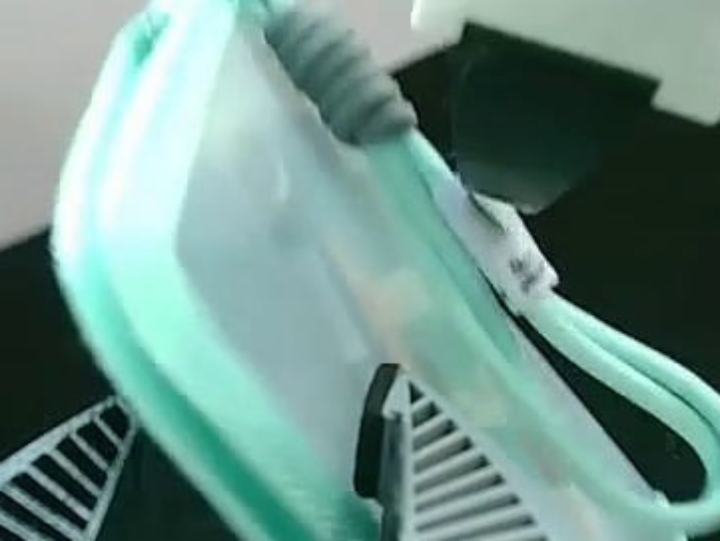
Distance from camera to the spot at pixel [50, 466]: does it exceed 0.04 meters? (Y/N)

Y

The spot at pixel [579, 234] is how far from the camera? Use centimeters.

44.0 centimeters

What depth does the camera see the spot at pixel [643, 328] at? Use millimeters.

387 millimeters

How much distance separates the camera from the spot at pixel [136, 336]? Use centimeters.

11.3 centimeters

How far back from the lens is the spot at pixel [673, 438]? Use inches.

13.5 inches

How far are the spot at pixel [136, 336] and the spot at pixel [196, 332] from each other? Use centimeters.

0.8 centimeters

